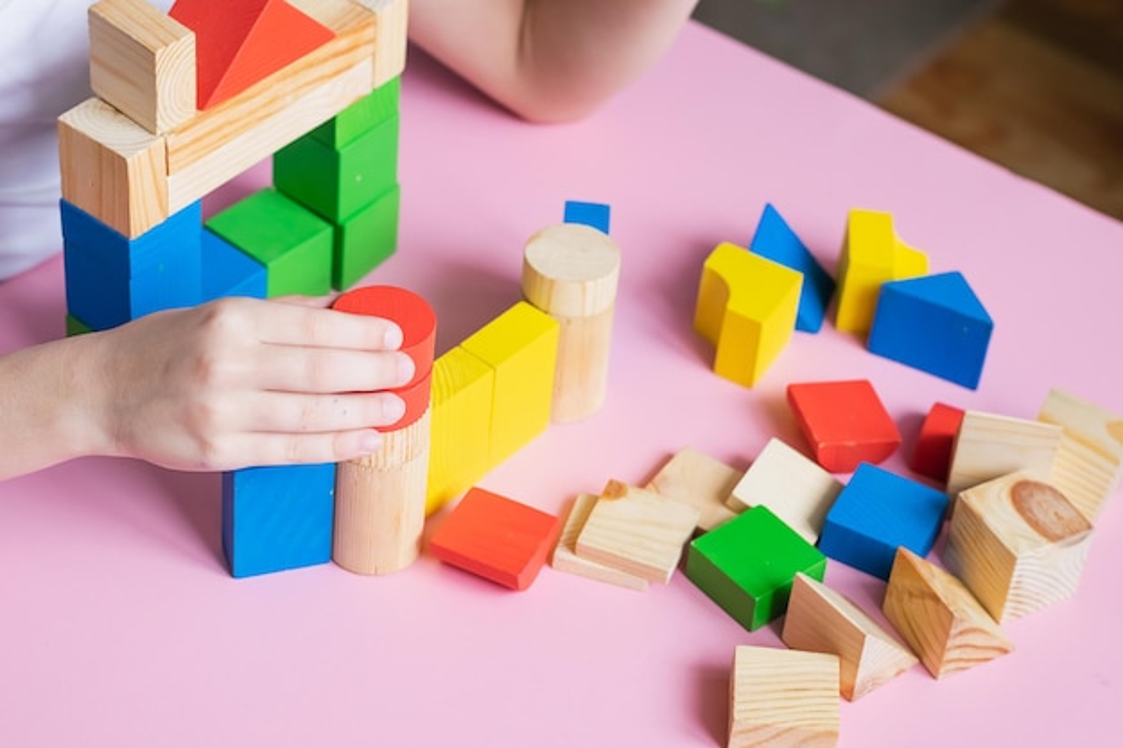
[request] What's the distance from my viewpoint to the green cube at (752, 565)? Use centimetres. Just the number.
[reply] 69.0
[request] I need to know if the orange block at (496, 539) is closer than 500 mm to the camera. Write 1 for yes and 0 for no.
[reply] 0
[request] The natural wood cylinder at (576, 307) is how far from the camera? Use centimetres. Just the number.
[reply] 72.6
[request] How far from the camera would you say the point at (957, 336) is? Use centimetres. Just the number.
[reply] 77.3
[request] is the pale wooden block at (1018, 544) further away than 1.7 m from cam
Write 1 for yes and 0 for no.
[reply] 0
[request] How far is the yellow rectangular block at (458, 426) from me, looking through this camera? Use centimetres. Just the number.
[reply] 69.8
